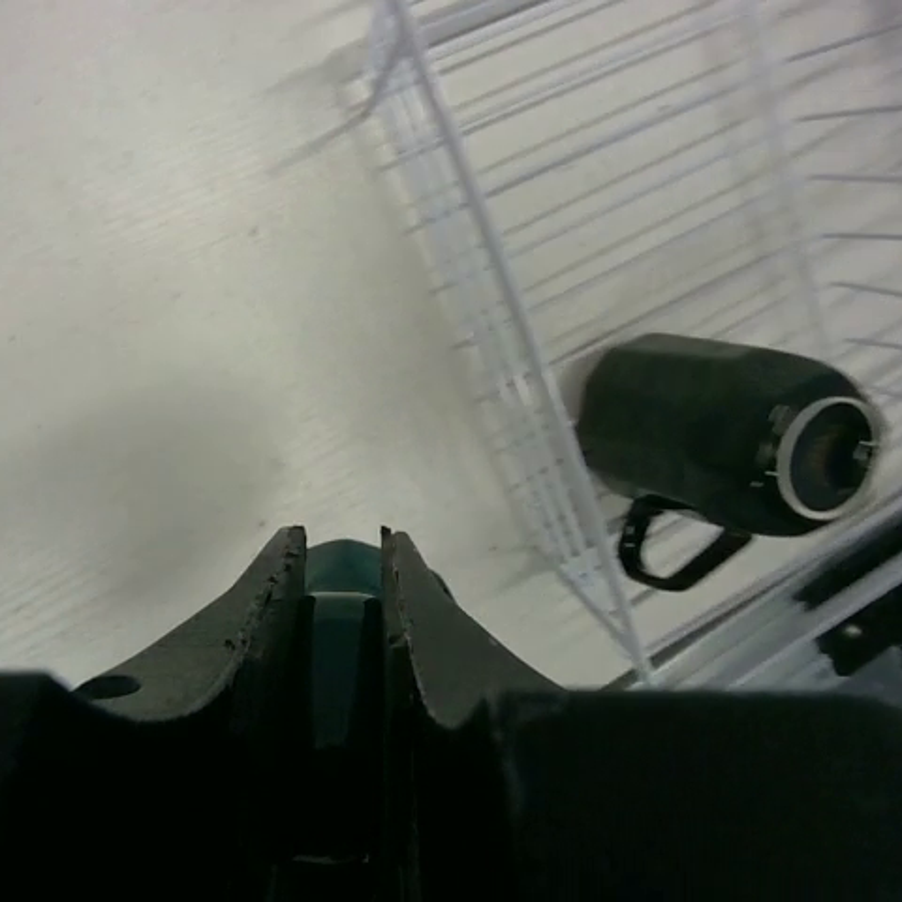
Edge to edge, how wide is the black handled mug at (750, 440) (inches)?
Maybe 4.7 in.
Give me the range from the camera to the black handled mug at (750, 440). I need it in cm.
Looks like 26.8 cm.
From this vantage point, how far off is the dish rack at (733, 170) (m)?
0.390 m or so.
